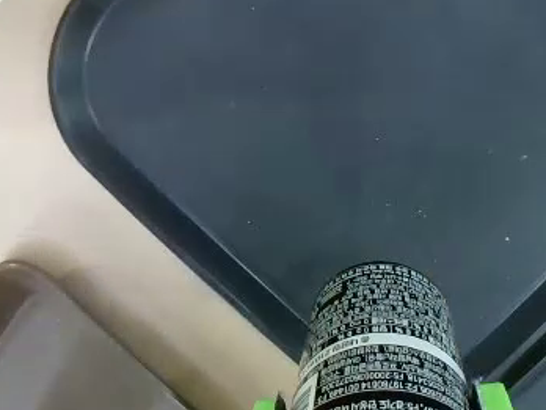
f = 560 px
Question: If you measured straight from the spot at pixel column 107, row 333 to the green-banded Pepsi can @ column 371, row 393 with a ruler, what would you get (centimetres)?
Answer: It's about 19.6 centimetres.

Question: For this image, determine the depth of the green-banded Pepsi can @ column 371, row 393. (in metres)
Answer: The green-banded Pepsi can @ column 371, row 393 sits about 0.112 metres away.

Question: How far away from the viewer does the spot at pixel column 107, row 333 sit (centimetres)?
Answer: The spot at pixel column 107, row 333 sits about 27.6 centimetres away.

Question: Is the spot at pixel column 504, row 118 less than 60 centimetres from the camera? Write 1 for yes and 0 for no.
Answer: 1

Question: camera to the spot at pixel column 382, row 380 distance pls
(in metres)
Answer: 0.116 metres, roughly.

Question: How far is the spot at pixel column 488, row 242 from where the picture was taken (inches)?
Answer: The spot at pixel column 488, row 242 sits about 9.7 inches away.

